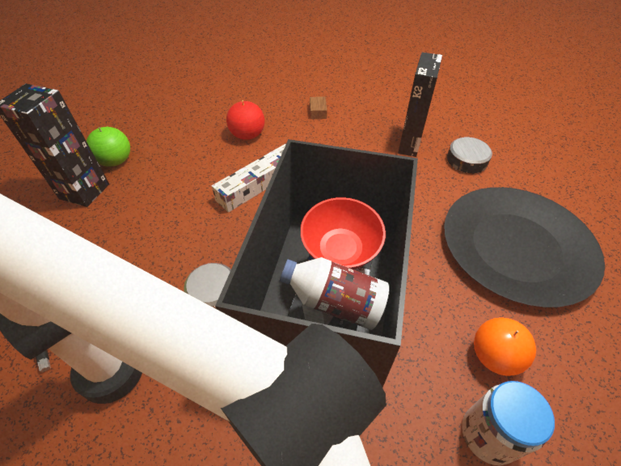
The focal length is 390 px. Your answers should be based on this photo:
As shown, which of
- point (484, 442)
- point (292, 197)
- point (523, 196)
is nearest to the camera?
point (484, 442)

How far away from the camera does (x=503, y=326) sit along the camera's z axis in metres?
0.519

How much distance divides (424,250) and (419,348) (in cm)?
18.3

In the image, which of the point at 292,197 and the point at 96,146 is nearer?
the point at 292,197

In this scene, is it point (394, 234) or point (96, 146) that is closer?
point (394, 234)

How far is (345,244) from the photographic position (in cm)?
59.5

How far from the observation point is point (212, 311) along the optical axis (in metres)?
0.230

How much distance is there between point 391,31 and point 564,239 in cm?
86.5

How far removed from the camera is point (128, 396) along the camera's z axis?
0.530 meters

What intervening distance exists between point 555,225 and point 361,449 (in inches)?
26.20

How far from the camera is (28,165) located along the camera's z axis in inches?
32.65

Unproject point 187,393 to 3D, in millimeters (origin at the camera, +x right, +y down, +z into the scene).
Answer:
(-66, 87, 212)

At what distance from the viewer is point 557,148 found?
2.837ft

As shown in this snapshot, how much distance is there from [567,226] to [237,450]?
65.7 centimetres

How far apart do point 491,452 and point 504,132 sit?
70.7cm

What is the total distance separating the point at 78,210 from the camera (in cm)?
74.6

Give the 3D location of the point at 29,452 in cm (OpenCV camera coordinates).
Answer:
(-34.8, 27.2, 48.7)

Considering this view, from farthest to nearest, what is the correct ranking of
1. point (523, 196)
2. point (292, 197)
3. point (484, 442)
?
point (523, 196), point (292, 197), point (484, 442)

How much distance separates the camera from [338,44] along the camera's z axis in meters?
1.181

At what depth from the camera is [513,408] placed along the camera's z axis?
0.420m

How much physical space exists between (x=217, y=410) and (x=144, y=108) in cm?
92.6

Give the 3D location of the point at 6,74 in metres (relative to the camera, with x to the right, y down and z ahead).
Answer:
(-0.821, -0.430, 1.067)

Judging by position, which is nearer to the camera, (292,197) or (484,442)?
(484,442)
